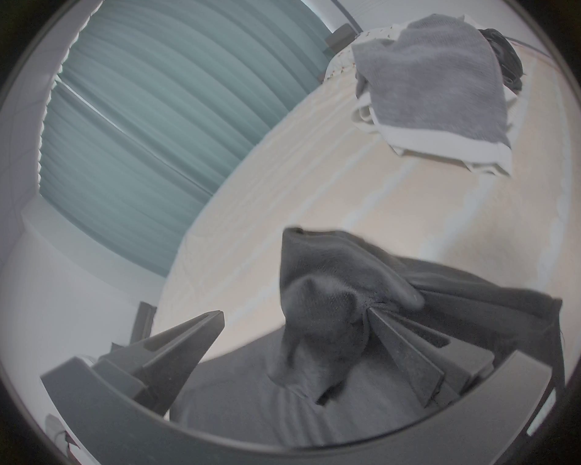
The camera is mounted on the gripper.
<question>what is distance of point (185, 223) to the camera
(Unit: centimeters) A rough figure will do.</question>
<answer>146</answer>
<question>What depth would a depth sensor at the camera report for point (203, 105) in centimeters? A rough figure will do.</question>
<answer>89</answer>
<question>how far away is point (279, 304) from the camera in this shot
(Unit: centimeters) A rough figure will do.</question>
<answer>17</answer>
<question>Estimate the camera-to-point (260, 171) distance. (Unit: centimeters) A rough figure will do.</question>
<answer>49</answer>
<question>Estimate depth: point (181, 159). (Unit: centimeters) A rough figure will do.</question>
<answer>108</answer>
